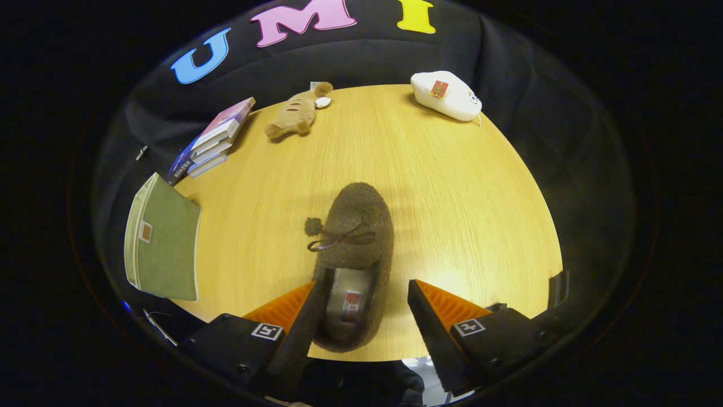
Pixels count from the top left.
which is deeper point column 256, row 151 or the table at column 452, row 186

point column 256, row 151

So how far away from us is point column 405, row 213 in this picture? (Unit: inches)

10.5in

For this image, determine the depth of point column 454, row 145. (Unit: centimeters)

32.4cm

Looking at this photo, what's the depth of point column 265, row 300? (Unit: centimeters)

22.6cm

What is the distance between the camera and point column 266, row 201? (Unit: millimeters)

312mm

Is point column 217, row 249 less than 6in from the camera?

nope

